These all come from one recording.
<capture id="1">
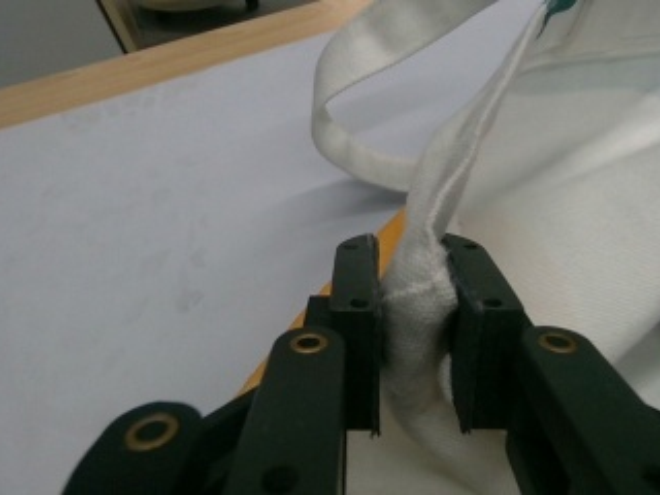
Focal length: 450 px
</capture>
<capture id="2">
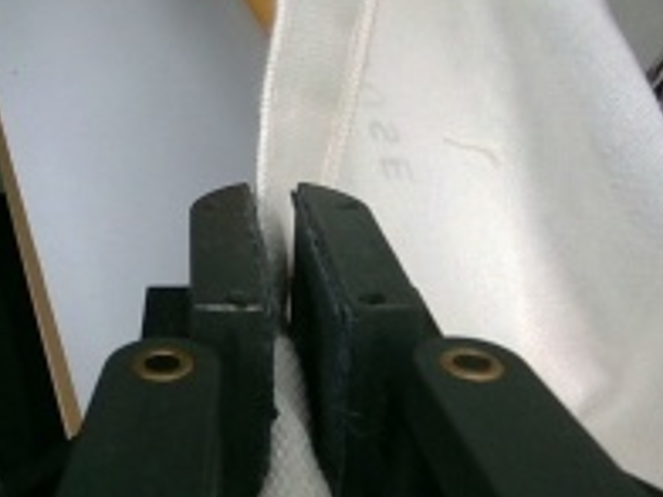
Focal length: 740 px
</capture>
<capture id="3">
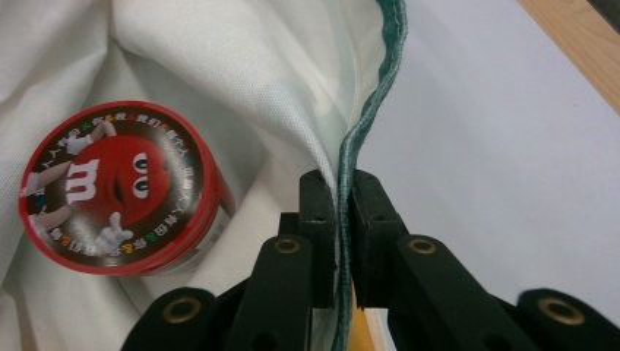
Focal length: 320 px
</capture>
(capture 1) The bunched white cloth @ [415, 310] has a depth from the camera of 8.6 cm.
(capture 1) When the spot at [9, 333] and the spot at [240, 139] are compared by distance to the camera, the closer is the spot at [9, 333].
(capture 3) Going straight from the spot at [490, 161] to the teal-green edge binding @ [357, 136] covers 15.3 cm.
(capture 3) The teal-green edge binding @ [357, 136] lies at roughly 10.1 cm from the camera.
